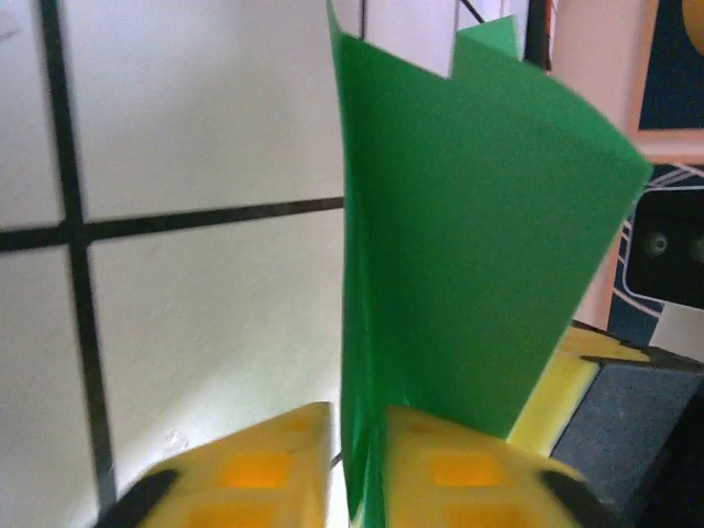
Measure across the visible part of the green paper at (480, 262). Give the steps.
True size: about 4.6 cm
Endpoints: (345, 266), (599, 259)
Apparent size = sqrt((599 - 345)^2 + (266 - 259)^2) = 254 px
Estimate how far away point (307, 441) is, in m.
0.07
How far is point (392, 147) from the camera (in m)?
0.07
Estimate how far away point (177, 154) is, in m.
0.09
